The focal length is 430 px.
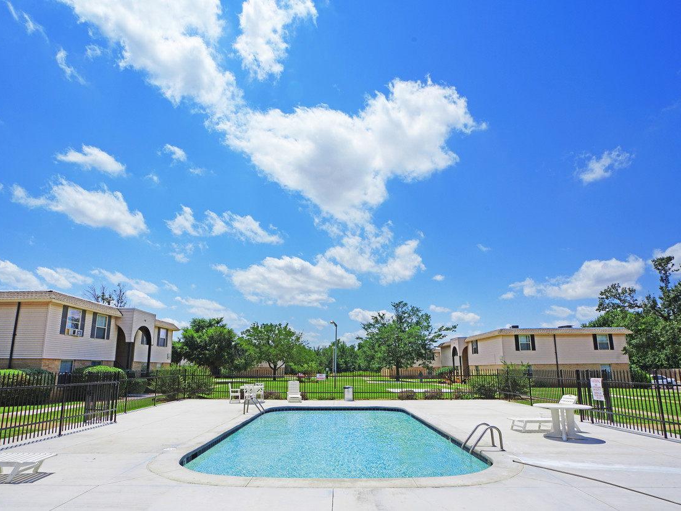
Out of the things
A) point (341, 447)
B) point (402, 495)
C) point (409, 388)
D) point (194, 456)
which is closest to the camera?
point (402, 495)

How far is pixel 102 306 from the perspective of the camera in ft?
88.6

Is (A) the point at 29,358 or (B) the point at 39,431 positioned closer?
(B) the point at 39,431

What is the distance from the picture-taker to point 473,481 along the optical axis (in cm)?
677

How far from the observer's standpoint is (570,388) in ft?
62.3

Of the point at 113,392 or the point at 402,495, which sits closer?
the point at 402,495

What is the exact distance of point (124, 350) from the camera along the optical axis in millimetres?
29937

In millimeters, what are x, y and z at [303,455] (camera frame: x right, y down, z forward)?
(-915, 4902, 10433)

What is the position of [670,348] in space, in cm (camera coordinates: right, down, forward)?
(2391, 674, 3108)

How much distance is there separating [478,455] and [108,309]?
25908 mm

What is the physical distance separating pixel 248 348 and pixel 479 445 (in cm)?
3208

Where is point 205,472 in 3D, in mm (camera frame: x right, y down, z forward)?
(-2657, 4270, 8322)

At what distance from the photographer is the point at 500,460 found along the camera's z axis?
322 inches

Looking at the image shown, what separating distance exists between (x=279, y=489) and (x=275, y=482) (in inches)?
13.9

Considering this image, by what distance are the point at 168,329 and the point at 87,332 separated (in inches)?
460

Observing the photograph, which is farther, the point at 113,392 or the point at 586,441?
the point at 113,392

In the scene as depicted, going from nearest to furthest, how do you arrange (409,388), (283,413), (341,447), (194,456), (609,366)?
(194,456) → (341,447) → (283,413) → (409,388) → (609,366)

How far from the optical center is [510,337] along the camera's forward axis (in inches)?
1487

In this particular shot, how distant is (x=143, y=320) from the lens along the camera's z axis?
30.6 m

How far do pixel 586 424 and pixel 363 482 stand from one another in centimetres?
1017

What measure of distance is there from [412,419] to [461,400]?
21.2 feet

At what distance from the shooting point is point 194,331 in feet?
174

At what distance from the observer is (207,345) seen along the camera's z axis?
49.4 m
